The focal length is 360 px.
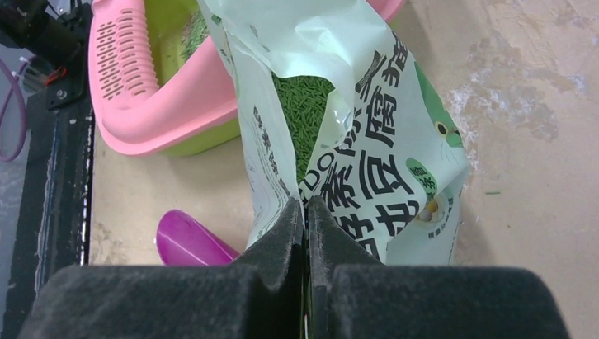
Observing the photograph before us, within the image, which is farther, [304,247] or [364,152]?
[364,152]

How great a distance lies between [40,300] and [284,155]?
115mm

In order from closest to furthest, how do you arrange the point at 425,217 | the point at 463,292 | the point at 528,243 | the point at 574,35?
the point at 463,292 < the point at 425,217 < the point at 528,243 < the point at 574,35

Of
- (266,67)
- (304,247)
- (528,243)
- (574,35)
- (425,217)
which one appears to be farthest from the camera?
(574,35)

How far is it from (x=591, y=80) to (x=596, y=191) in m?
0.11

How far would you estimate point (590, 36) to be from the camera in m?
0.33

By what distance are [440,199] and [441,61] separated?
9.06 inches

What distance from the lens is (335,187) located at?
0.15 meters

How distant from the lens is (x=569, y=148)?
303 mm

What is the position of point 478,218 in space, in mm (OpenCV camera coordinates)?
(157, 43, 309)

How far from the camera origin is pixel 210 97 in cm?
33.0

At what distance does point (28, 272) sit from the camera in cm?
45.5

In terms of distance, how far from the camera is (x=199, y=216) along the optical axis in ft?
1.33

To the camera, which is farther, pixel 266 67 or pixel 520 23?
pixel 520 23

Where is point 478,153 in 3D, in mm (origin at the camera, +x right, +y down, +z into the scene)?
(166, -15, 328)

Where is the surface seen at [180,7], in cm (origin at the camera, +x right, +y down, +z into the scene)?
(-17.2, -23.4, 51.8)

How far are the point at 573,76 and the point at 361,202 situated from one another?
0.30 meters

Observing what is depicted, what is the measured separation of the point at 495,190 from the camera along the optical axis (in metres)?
0.31

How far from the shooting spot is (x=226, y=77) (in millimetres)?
317

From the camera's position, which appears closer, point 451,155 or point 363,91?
point 363,91

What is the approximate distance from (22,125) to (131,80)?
0.981ft

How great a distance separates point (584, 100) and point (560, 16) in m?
0.10

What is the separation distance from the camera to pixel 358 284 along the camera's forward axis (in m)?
0.03
